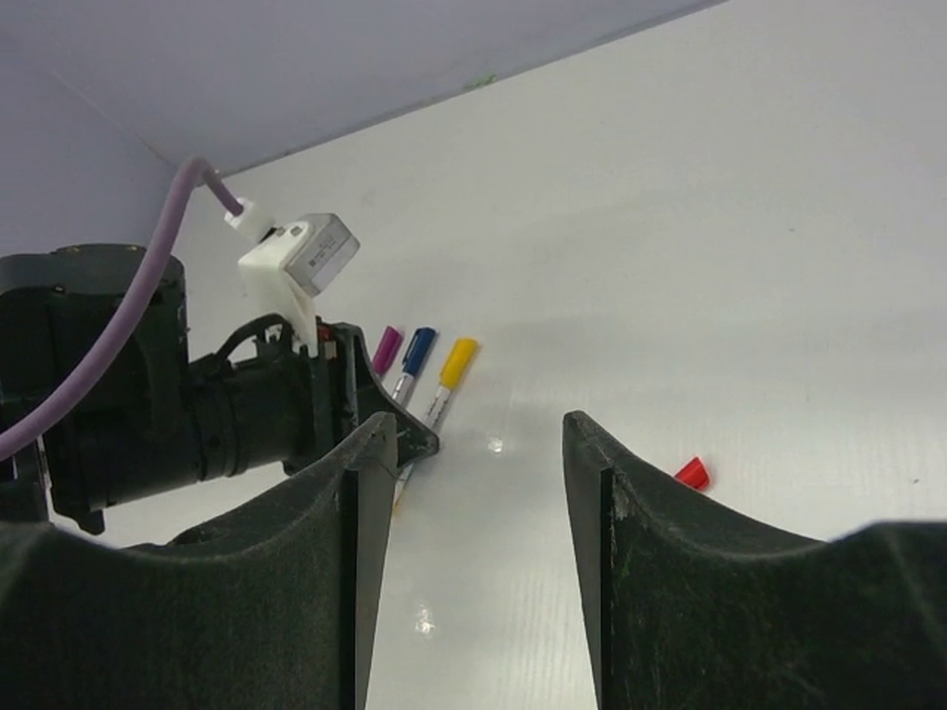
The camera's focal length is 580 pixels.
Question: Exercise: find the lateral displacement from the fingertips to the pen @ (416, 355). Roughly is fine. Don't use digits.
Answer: fifty-one millimetres left

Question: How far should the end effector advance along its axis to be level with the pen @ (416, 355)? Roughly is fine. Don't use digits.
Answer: two hundred eight millimetres

